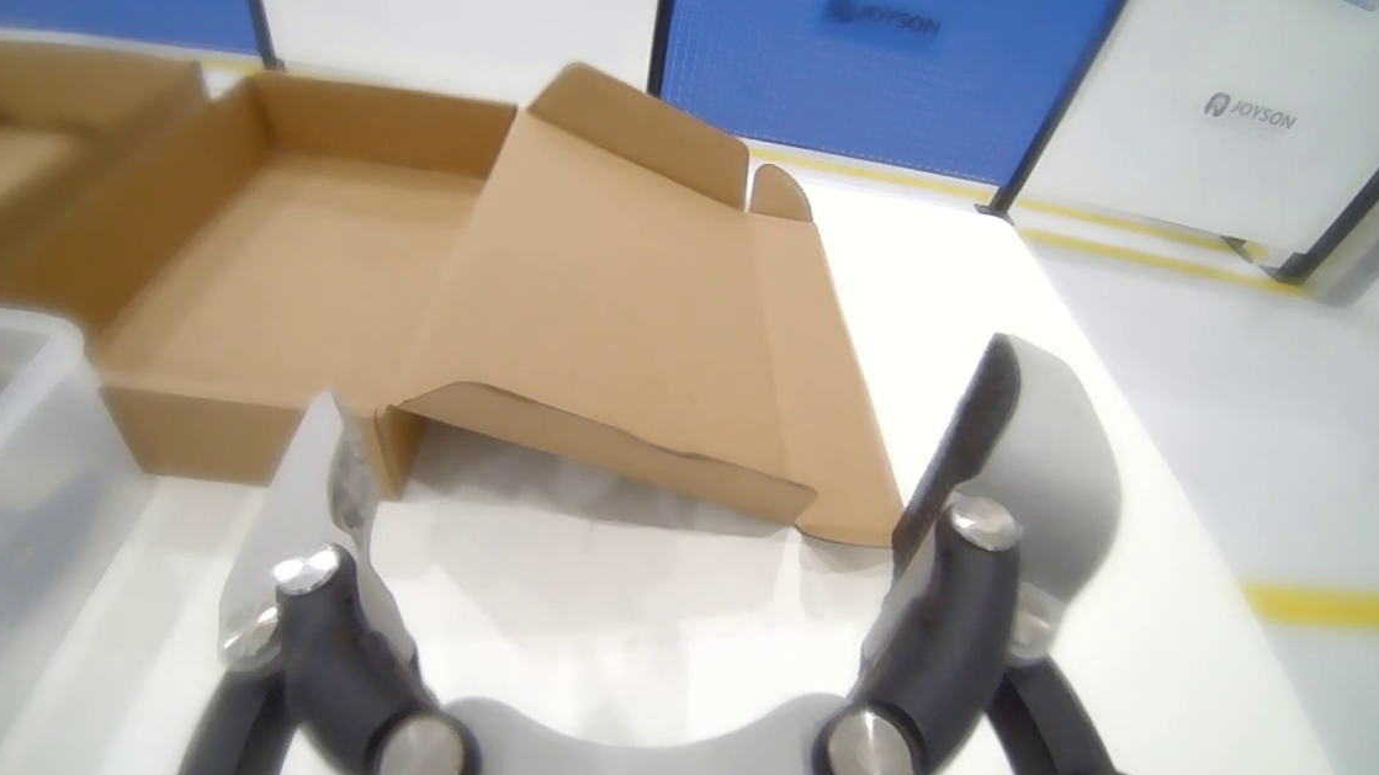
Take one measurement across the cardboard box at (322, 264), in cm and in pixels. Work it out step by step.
Real size ≈ 49.0 cm
Edge pixels: (35, 235), (840, 317)
Size in pixels = sqrt((840 - 35)^2 + (317 - 235)^2) = 809 px
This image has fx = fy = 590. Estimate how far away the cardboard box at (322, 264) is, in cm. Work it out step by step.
Depth = focal length * real size / size in pixels = 590 * 49.0 / 809 = 35.7 cm
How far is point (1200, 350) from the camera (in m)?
2.06
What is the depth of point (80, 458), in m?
0.22
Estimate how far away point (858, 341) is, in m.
0.43
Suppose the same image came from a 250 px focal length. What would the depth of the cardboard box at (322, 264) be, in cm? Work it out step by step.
Depth = focal length * real size / size in pixels = 250 * 49.0 / 809 = 15.1 cm
